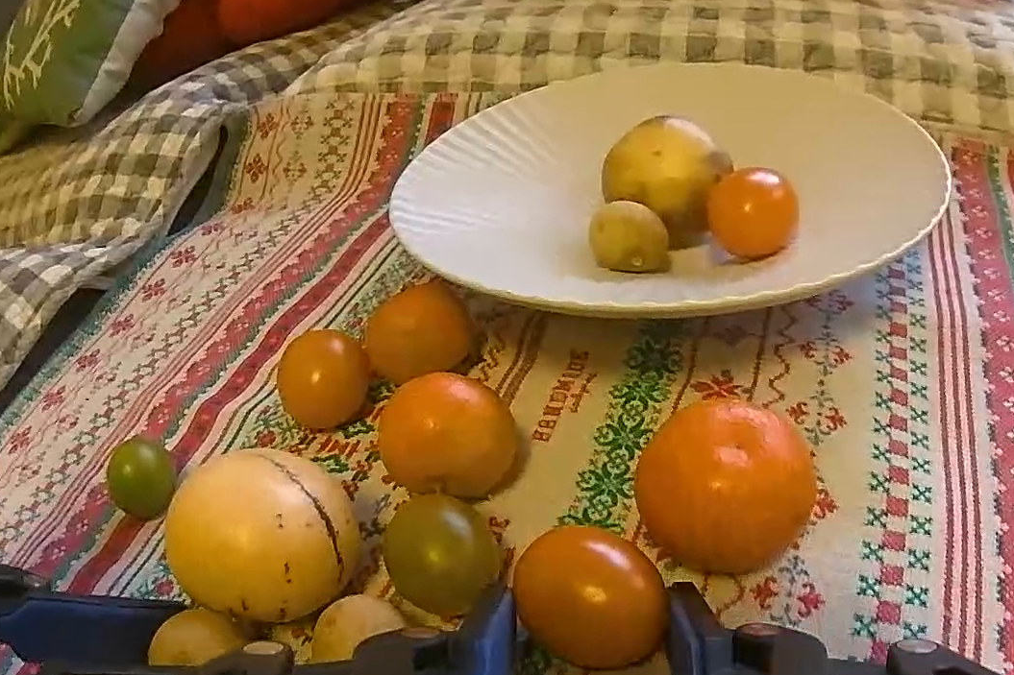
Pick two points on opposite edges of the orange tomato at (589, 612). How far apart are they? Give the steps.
Actual size ≈ 3.0 cm
Edges: (589, 526), (589, 669)
Size in the image = 669 - 526 = 143 px
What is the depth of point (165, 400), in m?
0.267
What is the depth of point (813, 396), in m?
0.214
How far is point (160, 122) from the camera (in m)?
0.372
